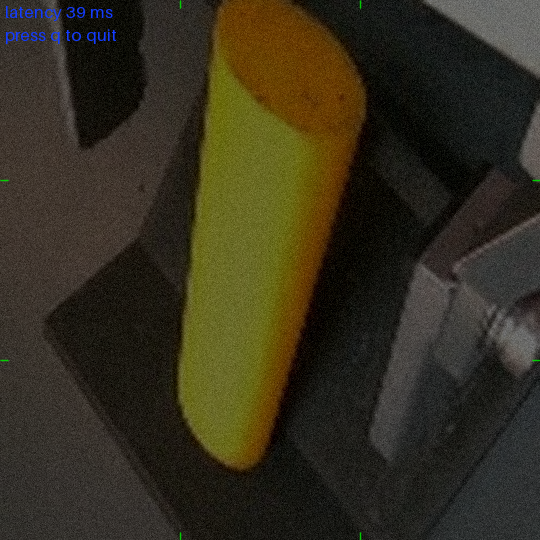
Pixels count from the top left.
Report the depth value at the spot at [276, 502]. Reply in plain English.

Roughly 198 mm.

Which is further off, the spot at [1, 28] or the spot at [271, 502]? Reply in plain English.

It would be the spot at [1, 28].

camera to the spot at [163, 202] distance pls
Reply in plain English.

Close to 230 mm.

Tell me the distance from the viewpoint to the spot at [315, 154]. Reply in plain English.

Depth: 126 mm.

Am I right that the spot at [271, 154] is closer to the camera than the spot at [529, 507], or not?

yes

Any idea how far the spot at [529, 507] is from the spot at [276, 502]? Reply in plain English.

Around 68 mm.

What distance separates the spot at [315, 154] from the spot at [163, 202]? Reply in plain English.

Somewhere around 113 mm.

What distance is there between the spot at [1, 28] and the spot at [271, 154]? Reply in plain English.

About 194 mm, straight-line.

